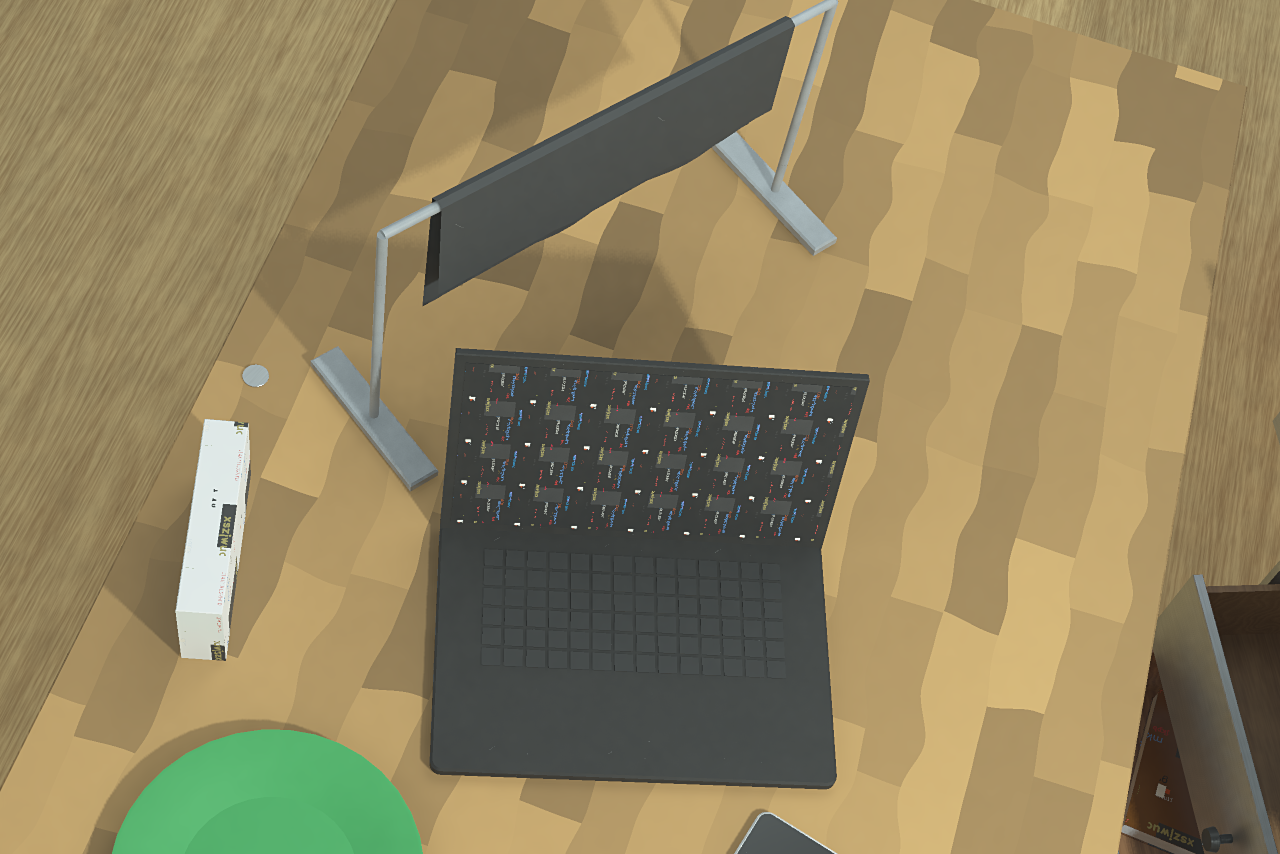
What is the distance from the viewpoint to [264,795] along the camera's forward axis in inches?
65.07

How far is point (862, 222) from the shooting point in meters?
2.05

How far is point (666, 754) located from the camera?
1711 millimetres

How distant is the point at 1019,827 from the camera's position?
173.3 cm

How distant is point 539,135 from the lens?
2056mm

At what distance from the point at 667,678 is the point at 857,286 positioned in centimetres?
48.1

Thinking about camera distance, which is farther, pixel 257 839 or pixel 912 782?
pixel 912 782

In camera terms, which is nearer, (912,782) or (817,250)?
(912,782)

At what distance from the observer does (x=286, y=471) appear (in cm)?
181.6

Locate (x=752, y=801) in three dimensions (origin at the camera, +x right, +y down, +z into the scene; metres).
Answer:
(0.094, 0.314, 1.712)

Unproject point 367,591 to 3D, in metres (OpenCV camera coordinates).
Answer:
(-0.236, 0.142, 1.765)

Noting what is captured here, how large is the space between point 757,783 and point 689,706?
8.7 centimetres

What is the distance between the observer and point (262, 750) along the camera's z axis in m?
1.66

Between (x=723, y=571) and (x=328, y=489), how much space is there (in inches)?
14.10

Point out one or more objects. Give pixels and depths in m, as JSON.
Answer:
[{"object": "box", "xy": [214, 540], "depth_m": 1.671}, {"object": "coin", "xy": [255, 376], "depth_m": 1.861}]

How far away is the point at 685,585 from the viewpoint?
179.6 centimetres

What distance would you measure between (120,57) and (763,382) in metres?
1.49

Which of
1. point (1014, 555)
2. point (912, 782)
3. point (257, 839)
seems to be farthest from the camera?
point (1014, 555)
